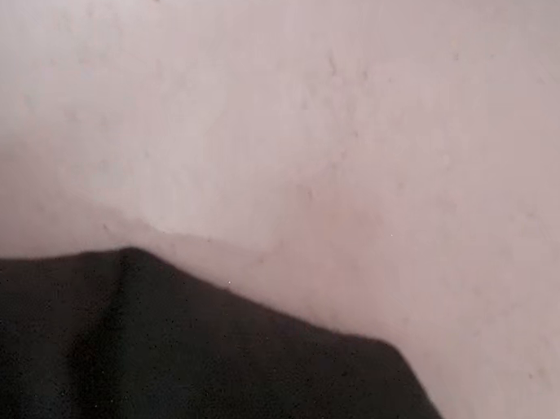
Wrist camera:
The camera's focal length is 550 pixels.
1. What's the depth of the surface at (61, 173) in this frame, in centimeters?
That's 10.7 cm.
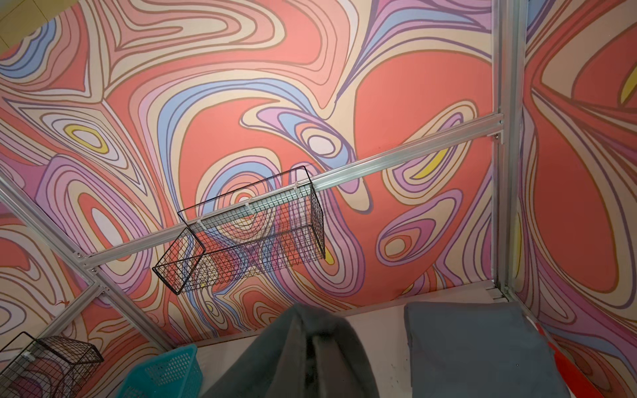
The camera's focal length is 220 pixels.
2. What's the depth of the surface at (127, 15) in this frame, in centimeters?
That's 46.0 cm.
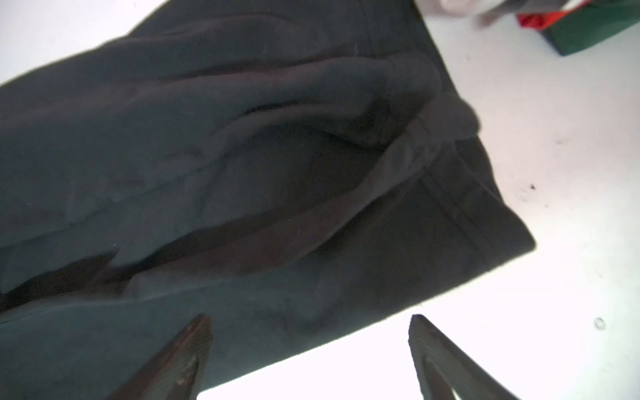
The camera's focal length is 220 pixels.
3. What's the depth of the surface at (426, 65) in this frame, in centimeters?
That's 10.7 cm.
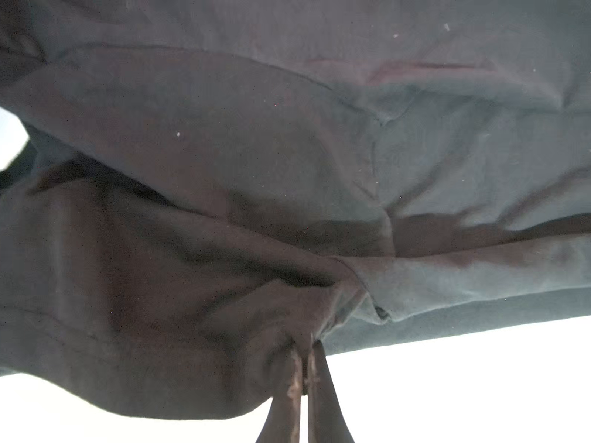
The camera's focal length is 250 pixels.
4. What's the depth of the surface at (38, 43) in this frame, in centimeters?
That's 11.7 cm.
